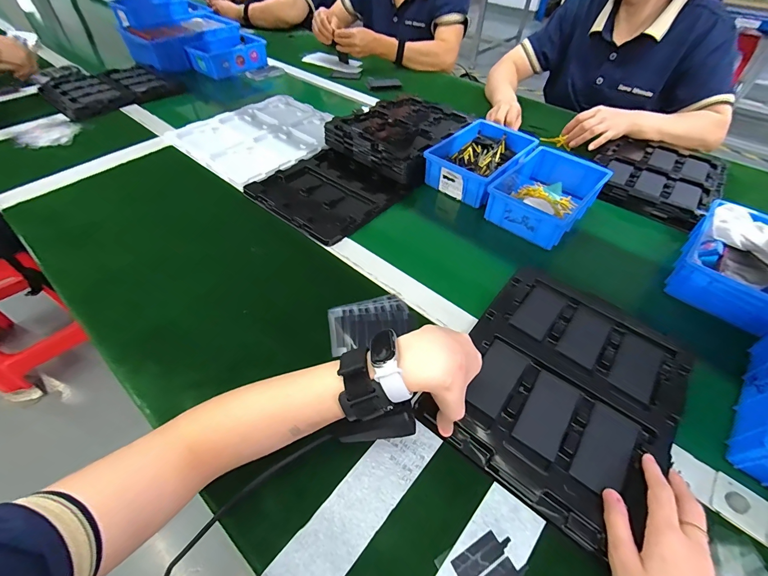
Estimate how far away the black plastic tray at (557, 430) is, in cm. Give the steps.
Opposite edges: (470, 336), (671, 458)
True size ~ 26.8 cm
Apparent size = sqrt((671 - 470)**2 + (458 - 336)**2) = 235 px
Focal length ~ 340 px
Depth = focal length * true size / apparent size = 340 * 26.8 / 235 = 38.8 cm
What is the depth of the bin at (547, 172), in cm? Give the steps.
Opposite edges: (500, 177), (581, 218)
True size ~ 16.1 cm
Apparent size = sqrt((581 - 500)**2 + (218 - 177)**2) = 91 px
Depth = focal length * true size / apparent size = 340 * 16.1 / 91 = 60.2 cm
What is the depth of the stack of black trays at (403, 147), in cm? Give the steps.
Opposite edges: (323, 127), (423, 178)
True size ~ 24.5 cm
Apparent size = sqrt((423 - 323)**2 + (178 - 127)**2) = 112 px
Depth = focal length * true size / apparent size = 340 * 24.5 / 112 = 74.4 cm
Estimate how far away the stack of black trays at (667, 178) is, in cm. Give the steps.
Opposite edges: (592, 157), (723, 190)
True size ~ 27.3 cm
Apparent size = sqrt((723 - 592)**2 + (190 - 157)**2) = 135 px
Depth = focal length * true size / apparent size = 340 * 27.3 / 135 = 68.8 cm
